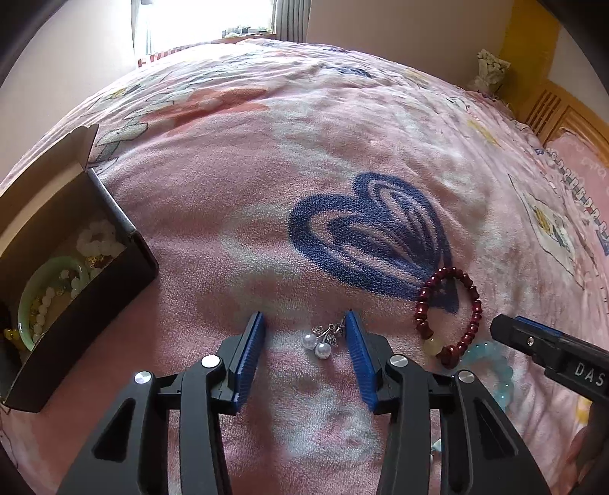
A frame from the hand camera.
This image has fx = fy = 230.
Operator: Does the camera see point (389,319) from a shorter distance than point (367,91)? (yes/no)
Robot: Yes
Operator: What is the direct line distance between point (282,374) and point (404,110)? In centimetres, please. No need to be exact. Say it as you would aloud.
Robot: Forty-one centimetres
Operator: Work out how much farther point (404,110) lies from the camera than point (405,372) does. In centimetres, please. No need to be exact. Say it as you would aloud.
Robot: Twenty-three centimetres
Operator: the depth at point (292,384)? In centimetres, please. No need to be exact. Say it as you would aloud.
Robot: Ten centimetres
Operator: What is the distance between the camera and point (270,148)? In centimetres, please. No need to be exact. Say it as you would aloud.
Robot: Eighteen centimetres
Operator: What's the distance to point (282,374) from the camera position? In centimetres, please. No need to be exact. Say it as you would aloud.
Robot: Ten centimetres
